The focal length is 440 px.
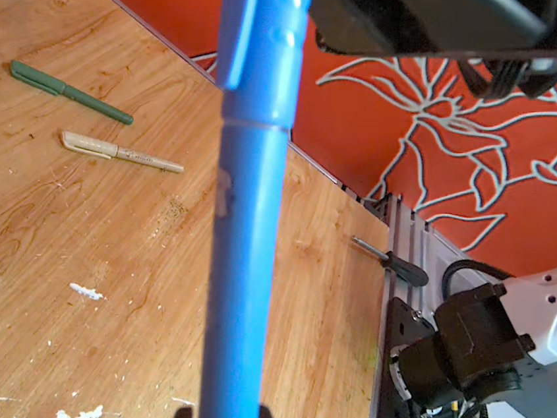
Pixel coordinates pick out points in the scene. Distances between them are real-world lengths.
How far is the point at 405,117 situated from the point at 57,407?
0.59 m

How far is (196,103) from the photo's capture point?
595mm

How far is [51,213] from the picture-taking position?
1.240ft

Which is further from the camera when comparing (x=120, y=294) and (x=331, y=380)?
(x=331, y=380)

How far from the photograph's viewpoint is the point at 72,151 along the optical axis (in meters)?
0.43

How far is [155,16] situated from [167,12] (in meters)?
0.02

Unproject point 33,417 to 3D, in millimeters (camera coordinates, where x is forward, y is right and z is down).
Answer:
(295, -169, 133)

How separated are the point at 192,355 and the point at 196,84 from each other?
368 mm

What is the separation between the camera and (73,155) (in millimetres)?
426

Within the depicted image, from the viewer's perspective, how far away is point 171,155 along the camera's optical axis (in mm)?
511

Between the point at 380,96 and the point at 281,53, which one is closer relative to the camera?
the point at 281,53

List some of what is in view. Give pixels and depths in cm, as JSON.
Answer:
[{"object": "blue cap", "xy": [267, 0], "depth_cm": 7.1}, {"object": "beige pen", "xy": [121, 151], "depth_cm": 45.7}, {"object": "blue pen", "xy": [244, 275], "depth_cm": 7.6}, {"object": "green pen", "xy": [72, 92], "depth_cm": 46.1}]

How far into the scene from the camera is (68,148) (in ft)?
1.39

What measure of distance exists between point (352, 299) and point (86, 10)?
500 mm

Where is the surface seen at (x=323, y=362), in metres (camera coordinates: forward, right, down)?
(0.480, 0.043, 0.146)

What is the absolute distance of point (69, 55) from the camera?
500 mm

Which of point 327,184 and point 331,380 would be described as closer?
point 331,380

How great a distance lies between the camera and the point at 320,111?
72.8 cm
